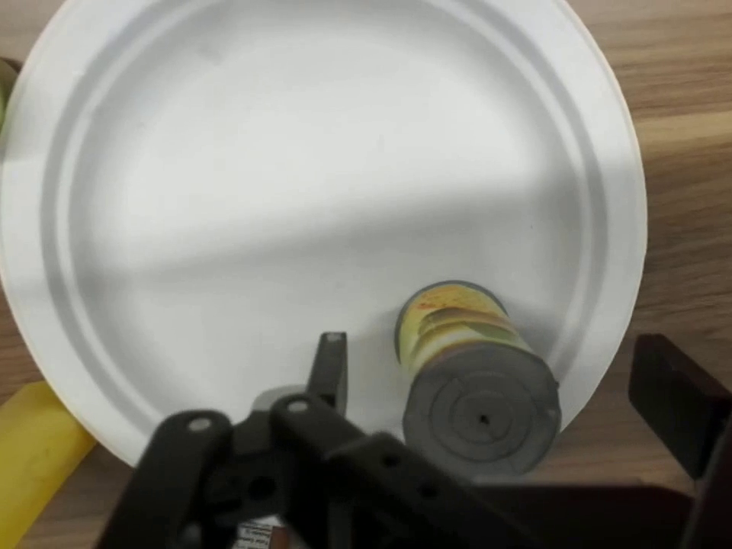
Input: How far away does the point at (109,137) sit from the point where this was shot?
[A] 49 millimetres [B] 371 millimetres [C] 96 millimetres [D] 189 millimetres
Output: D
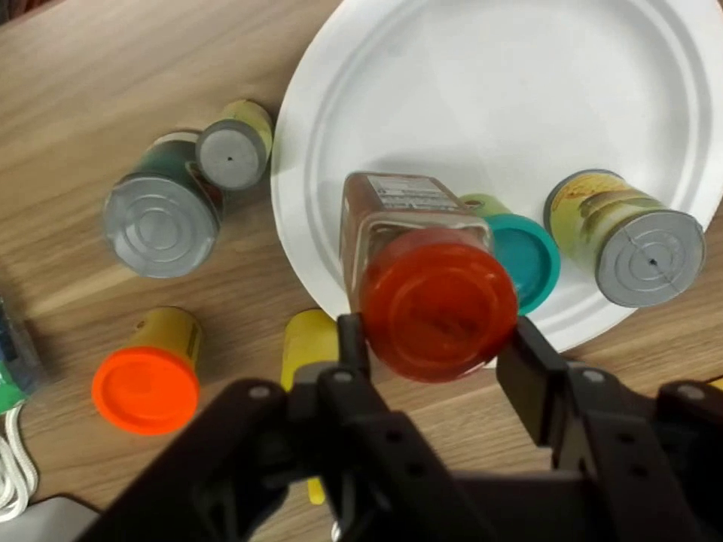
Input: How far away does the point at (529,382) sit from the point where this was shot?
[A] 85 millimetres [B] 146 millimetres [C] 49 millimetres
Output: B
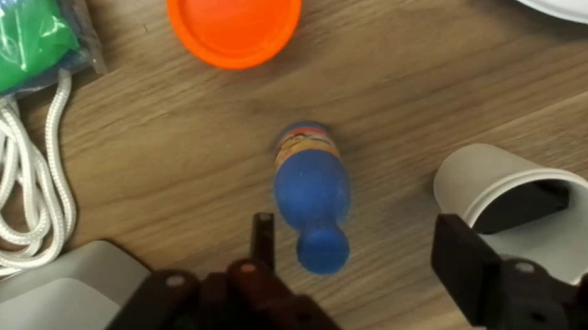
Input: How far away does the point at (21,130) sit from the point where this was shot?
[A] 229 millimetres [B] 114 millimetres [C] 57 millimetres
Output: A
